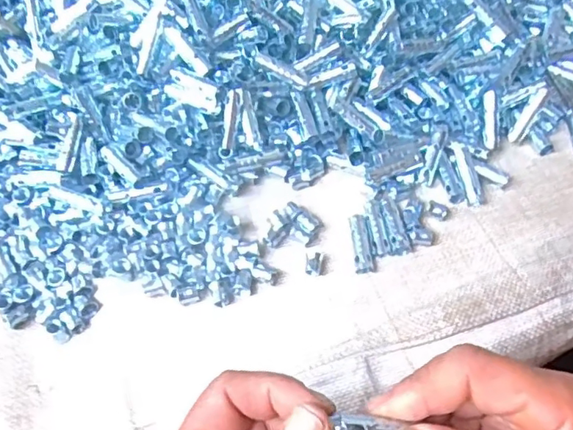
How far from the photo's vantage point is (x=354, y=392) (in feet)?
0.96

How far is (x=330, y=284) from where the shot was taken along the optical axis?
32.8 centimetres

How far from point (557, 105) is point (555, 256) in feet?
0.41

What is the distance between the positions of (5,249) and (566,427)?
0.32 m

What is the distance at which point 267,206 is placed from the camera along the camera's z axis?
36.5 cm

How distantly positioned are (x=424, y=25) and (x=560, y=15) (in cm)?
10.7

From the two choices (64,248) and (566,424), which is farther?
(64,248)

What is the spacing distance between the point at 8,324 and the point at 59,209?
7.9 cm

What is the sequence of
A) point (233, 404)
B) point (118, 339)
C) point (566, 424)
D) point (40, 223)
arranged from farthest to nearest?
point (40, 223) → point (118, 339) → point (233, 404) → point (566, 424)

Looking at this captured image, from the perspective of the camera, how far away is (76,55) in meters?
0.38

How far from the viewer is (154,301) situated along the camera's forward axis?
0.33 metres

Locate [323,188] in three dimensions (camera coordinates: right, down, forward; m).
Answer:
(0.025, -0.018, 0.369)

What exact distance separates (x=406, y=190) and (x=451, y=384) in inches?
6.98

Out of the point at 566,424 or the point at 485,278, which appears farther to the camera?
the point at 485,278

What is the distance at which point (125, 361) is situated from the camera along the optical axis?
0.31 m

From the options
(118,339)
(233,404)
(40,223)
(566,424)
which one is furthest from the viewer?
(40,223)

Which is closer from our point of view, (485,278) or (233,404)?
(233,404)

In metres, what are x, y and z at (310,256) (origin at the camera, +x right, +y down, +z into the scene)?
(0.015, 0.025, 0.333)

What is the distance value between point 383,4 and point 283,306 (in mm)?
237

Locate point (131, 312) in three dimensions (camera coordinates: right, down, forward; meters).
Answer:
(-0.092, 0.058, 0.326)

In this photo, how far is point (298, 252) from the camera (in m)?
0.34

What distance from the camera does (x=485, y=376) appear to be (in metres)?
0.20

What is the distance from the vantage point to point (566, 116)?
391mm
